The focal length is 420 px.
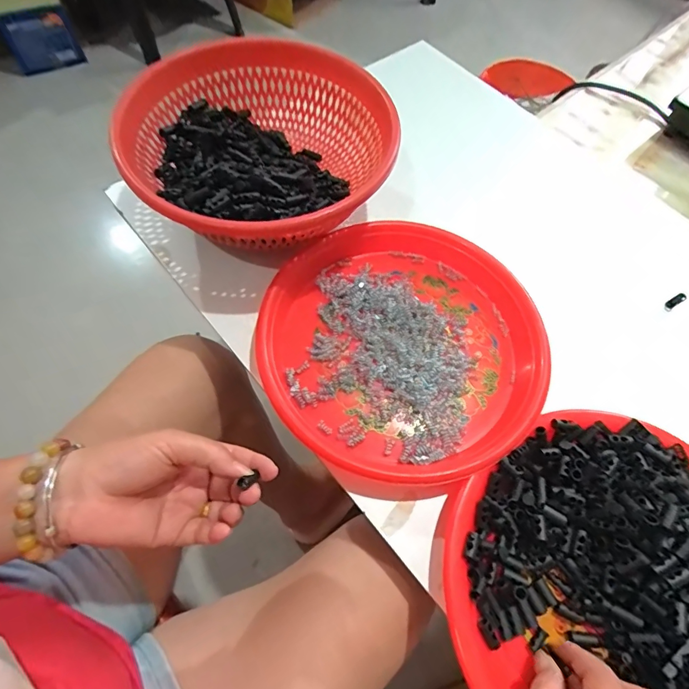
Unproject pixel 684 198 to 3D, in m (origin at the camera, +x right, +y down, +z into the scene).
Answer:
(0.452, -0.195, 0.556)

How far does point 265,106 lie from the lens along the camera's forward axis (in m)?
0.477

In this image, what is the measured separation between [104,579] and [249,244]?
32.4cm

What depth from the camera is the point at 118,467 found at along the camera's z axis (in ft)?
0.850

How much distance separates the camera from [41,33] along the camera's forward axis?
1.155 metres

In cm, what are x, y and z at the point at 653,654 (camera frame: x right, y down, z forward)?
(20.4, 20.5, 27.6)

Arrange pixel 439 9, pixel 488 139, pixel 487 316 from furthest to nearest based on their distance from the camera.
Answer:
pixel 439 9 > pixel 488 139 > pixel 487 316

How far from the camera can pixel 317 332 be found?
392 millimetres

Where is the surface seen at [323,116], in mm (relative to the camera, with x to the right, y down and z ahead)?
(-24, -256, 469)

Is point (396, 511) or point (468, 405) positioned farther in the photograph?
point (468, 405)

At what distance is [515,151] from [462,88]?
11.2 centimetres

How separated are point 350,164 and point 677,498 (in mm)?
423

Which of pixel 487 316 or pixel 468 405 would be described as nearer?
pixel 468 405

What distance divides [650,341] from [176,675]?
0.672 m

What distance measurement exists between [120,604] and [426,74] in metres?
0.694

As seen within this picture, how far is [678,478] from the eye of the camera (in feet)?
1.057

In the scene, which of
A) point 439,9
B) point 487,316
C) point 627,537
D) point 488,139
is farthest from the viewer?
point 439,9

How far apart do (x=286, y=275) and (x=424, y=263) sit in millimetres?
145

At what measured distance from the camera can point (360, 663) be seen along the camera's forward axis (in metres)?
0.315

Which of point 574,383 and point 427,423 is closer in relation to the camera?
point 427,423

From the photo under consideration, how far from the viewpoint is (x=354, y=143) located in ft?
1.478

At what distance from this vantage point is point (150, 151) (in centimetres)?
40.5

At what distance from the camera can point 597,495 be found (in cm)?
31.8
